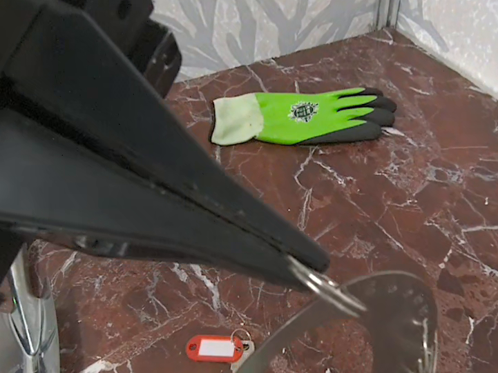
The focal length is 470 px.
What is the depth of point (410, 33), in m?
0.81
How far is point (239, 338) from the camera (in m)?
0.40
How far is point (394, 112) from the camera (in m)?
0.64
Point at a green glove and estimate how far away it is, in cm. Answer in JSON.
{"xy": [351, 114], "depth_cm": 59.8}
